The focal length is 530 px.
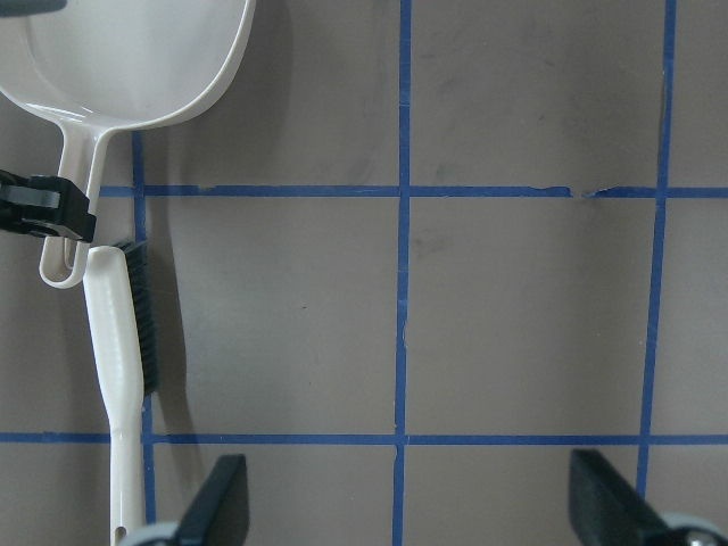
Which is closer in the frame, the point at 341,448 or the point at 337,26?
the point at 337,26

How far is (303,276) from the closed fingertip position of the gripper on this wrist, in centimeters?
34.4

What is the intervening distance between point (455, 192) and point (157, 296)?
29.4 centimetres

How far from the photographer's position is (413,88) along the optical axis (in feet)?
1.551

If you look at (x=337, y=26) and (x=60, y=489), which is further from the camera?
(x=60, y=489)

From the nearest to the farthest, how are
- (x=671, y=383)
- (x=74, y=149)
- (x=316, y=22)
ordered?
(x=74, y=149)
(x=316, y=22)
(x=671, y=383)

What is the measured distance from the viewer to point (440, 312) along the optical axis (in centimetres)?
49.5

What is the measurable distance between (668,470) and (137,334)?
1.693ft

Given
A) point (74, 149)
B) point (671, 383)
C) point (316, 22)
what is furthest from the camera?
point (671, 383)

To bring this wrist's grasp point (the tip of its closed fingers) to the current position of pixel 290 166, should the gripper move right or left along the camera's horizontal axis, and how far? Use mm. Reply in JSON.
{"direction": "left", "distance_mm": 84}

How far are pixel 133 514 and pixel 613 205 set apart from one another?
500 mm

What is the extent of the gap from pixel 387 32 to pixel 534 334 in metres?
0.308

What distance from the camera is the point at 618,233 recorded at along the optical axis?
487mm

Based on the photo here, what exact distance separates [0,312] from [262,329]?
0.248m

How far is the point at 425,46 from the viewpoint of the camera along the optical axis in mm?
469

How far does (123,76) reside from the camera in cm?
46.4

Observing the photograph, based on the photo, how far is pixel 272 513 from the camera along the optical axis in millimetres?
515

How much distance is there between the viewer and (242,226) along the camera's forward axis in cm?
48.6

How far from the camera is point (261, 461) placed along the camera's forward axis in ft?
1.672

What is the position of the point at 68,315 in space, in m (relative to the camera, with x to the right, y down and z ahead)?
(-0.285, 0.044, 0.495)

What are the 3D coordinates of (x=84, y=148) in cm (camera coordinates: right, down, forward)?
(-22.7, -9.6, 41.6)

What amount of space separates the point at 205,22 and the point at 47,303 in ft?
0.976

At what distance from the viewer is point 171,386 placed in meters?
0.502

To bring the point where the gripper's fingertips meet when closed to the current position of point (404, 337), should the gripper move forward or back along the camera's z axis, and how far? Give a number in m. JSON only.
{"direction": "forward", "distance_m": 0.338}

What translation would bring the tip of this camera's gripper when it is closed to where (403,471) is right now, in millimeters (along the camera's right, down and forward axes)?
(21, 137, 351)

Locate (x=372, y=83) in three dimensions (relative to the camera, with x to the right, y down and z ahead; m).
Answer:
(0.002, -0.167, 0.472)

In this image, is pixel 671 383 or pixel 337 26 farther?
pixel 671 383
